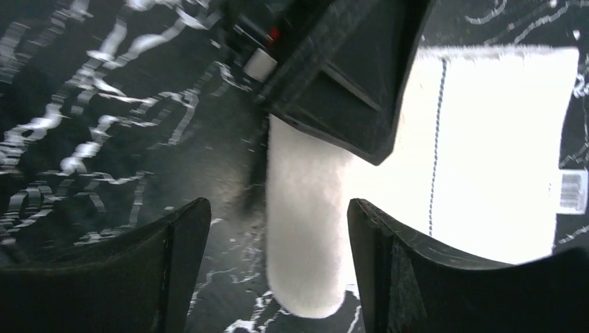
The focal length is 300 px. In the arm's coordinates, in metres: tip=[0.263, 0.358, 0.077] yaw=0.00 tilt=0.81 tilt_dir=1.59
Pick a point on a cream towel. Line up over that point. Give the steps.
Cream towel: pixel (462, 180)
Going straight down, the gripper lands at: (283, 188)
Error right in the image ≈ 0.126 m
Error up in the image ≈ 0.005 m
Image right, in the arm's axes = (cos(yaw), sin(yaw)) = (cos(0.00), sin(0.00)) = (1.000, 0.000)
Image up, in the arm's axes = (-sin(yaw), cos(yaw)) = (0.000, 1.000)
Move = error right × image right + error up × image up = 0.126 × (1.000, 0.000) + 0.005 × (0.000, 1.000) = (0.126, 0.005) m
Goal = tip + move = (0.263, 0.358) + (0.126, 0.005) = (0.389, 0.363) m
Length of the move = √(0.126² + 0.005²) = 0.126 m
Lined up before moving (within 0.02 m)? 0.126 ≥ 0.02, so no
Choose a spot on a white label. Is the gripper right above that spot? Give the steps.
White label: pixel (569, 190)
Going straight down, the gripper lands at: (283, 188)
Error right in the image ≈ 0.203 m
Error up in the image ≈ -0.003 m
Image right, in the arm's axes = (cos(yaw), sin(yaw)) = (cos(0.00), sin(0.00)) = (1.000, 0.000)
Image up, in the arm's axes = (-sin(yaw), cos(yaw)) = (0.000, 1.000)
Move = error right × image right + error up × image up = 0.203 × (1.000, 0.000) + (-0.003) × (0.000, 1.000) = (0.203, -0.003) m
Goal = tip + move = (0.263, 0.358) + (0.203, -0.003) = (0.466, 0.355) m
Length of the move = √(0.203² + (-0.003)²) = 0.203 m
Lined up (within 0.02 m)? 0.203 ≥ 0.02, so no
